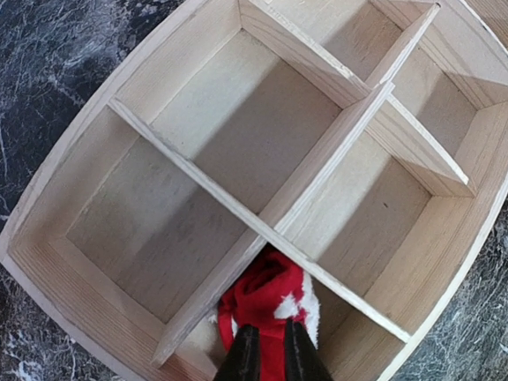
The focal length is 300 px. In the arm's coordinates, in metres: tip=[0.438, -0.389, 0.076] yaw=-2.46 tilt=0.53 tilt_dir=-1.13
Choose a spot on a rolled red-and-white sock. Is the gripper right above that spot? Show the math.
Rolled red-and-white sock: at (268, 300)
Spot straight below the gripper: (266, 317)
Error right in the picture ≈ 0.001 m
Error up in the picture ≈ 0.007 m
Picture right, in the arm's axes = (cos(yaw), sin(yaw)) = (cos(-2.46), sin(-2.46)) = (-0.777, -0.630)
Picture up, in the arm's axes = (-sin(yaw), cos(yaw)) = (0.630, -0.777)
Move = error right · picture right + error up · picture up = 0.001 · (-0.777, -0.630) + 0.007 · (0.630, -0.777) = (0.004, -0.006) m
Target = tip + move = (0.438, -0.389) + (0.004, -0.006) = (0.442, -0.395) m
Distance to move = √(0.004² + (-0.006)²) = 0.007 m
Lined up (within 0.02 m)? 0.007 < 0.02, so yes
